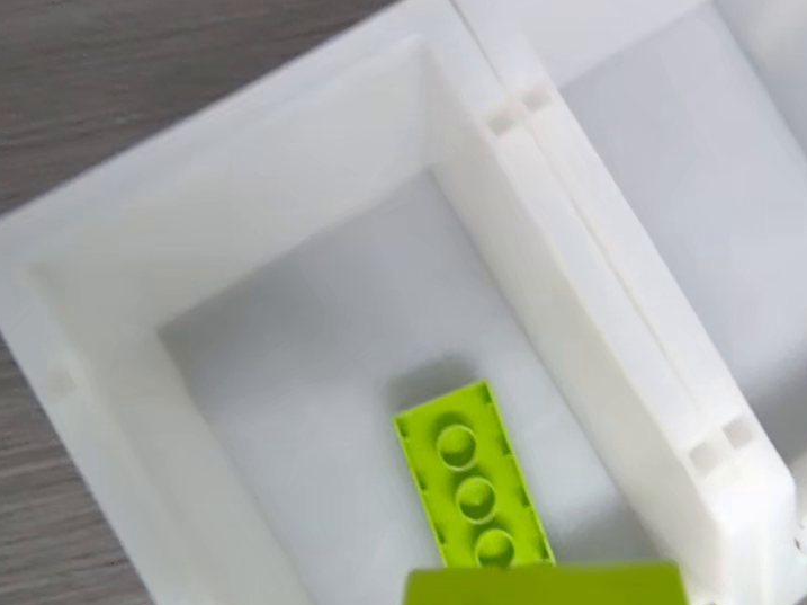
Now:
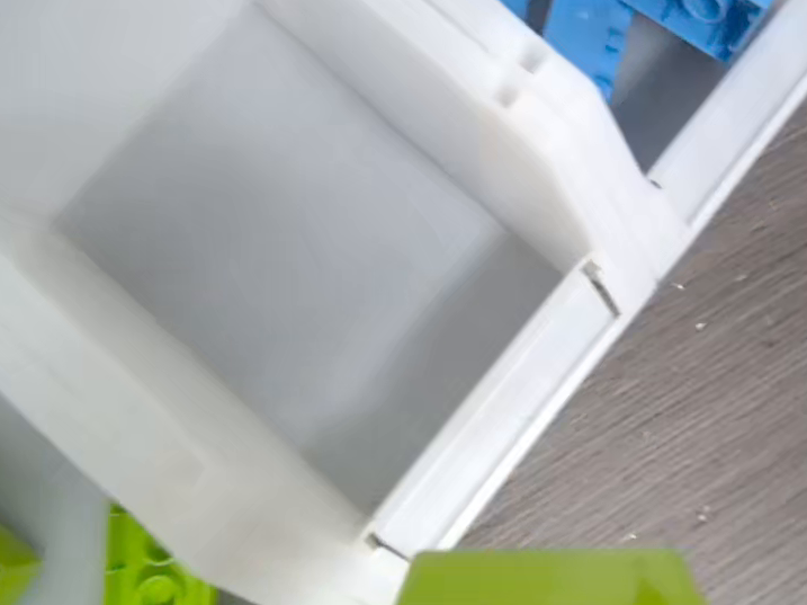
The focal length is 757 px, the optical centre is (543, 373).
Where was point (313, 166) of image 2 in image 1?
[732, 168]
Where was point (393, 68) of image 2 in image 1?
out of view
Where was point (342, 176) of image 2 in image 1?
[756, 187]
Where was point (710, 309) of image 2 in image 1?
out of view
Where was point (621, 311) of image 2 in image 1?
out of view
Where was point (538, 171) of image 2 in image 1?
out of view
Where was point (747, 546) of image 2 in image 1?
out of view
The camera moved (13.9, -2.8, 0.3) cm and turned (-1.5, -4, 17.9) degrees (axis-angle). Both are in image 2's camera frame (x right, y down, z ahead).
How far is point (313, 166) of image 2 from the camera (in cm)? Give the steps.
Match in image 1: (732, 168)
Lens distortion: small, but non-square pixels can throw off triangulation
Estimated depth ≈ 26.0 cm
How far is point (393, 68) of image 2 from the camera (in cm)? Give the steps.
Match in image 1: out of view, so can't triangulate
Estimated depth ≈ 21.1 cm
